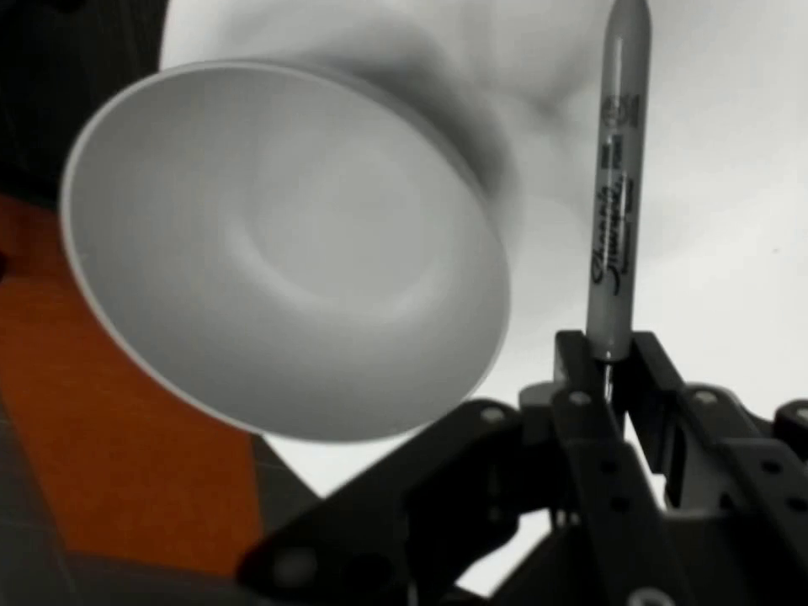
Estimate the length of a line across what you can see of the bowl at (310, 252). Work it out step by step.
Physical size: about 15.7 cm
Edges: (248, 430), (320, 75)
Size in pixels = sqrt((320 - 248)^2 + (430 - 75)^2) = 362 px
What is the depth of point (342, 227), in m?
0.29
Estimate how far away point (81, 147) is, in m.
0.21
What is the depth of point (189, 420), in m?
1.45
